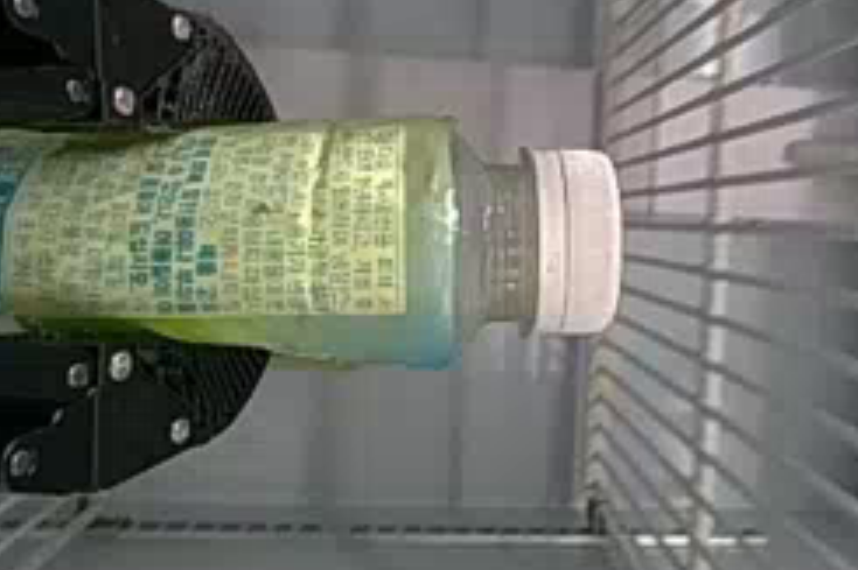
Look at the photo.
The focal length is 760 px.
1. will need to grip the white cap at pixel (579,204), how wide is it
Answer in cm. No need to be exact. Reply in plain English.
Width-wise, the white cap at pixel (579,204) comes in at 2 cm.
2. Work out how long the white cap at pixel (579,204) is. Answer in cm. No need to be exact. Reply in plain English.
A ruler laid along the white cap at pixel (579,204) would read about 4 cm.
